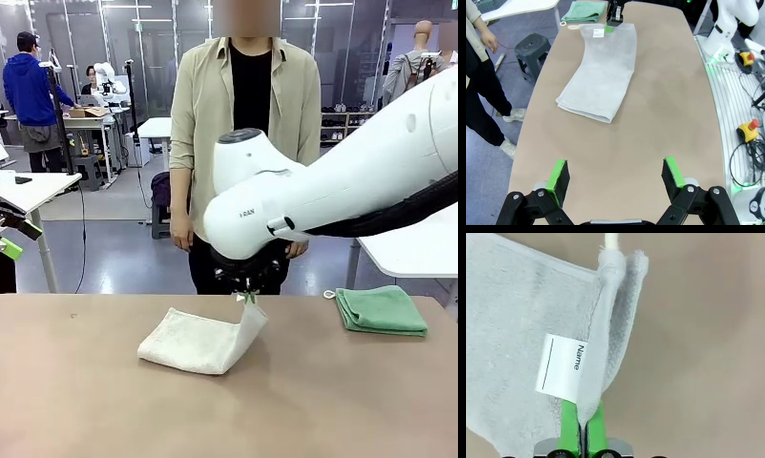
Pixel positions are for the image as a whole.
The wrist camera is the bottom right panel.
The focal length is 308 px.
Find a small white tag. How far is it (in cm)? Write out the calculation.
Position in the image: (558, 369)
Edges: (554, 396), (566, 337)
Size in pixels = √((566 − 554)² + (396 − 337)²) = 60 px
Actual size ≈ 2.8 cm
Depth = focal length × actual size ÷ size in pixels = 308 × 2.8 ÷ 60 = 14.4 cm
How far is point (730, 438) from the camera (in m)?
0.325
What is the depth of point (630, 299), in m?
0.135
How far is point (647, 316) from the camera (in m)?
0.285
